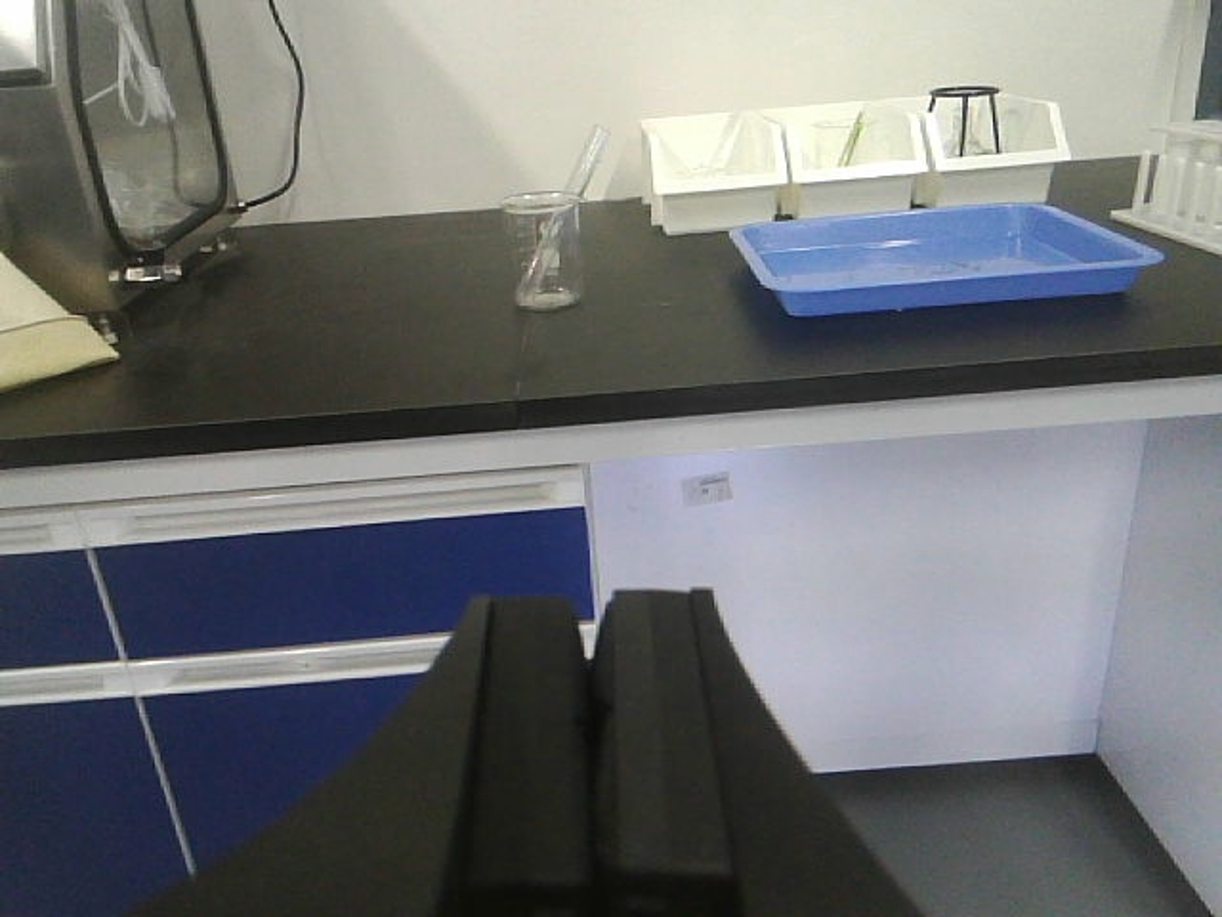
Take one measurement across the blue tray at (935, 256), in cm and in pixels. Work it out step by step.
Real span ~ 32.6 cm
Opposite edges: (752, 271), (1133, 241)
Apparent span = sqrt((1133 - 752)**2 + (271 - 241)**2) = 382 px
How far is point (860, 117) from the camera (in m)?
1.251
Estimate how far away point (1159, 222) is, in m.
0.969
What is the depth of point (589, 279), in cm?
96.5
